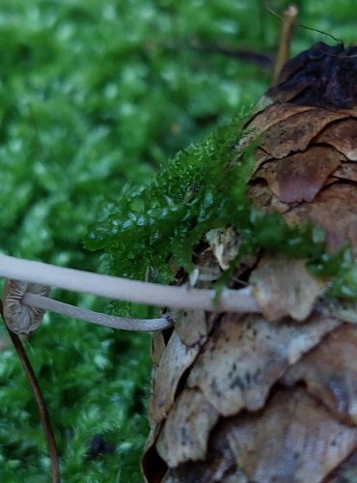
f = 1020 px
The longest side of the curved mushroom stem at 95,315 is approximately fourteen millimetres.
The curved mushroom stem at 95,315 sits ninety-eight millimetres from the camera.
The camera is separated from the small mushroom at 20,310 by one hundred millimetres.
